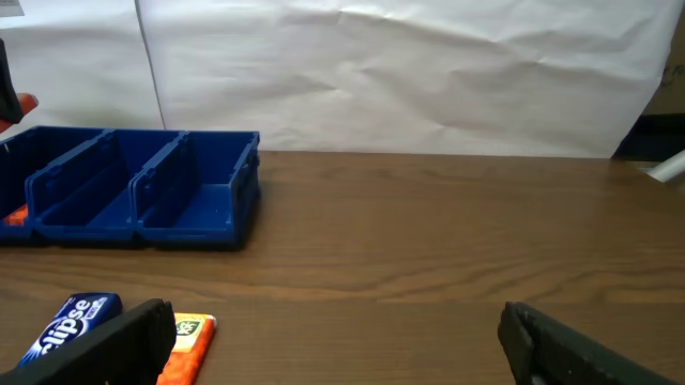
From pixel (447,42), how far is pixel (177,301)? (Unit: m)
0.50 m
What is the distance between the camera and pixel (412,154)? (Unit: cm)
63 cm
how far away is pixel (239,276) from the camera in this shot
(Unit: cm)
35 cm
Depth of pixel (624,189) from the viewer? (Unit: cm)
54 cm
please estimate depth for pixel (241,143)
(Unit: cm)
46 cm
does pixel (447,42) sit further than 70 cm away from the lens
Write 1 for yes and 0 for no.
0
